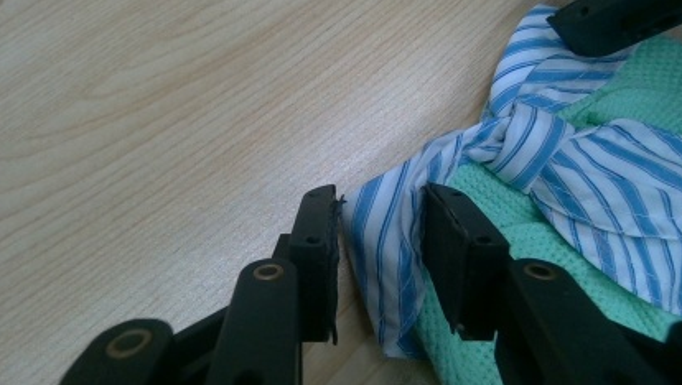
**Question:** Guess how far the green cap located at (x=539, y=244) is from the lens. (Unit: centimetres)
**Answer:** Around 11.1 cm.

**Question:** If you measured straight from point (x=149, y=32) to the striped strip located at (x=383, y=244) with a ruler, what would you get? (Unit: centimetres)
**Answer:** I get 11.5 cm.

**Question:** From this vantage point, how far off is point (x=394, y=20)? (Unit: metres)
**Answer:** Around 0.139 m.

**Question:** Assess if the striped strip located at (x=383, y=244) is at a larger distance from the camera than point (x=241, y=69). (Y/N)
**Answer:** N

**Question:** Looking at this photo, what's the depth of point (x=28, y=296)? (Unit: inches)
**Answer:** Close to 4.2 in.

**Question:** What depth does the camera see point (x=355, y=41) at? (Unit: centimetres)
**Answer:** About 13.6 cm.

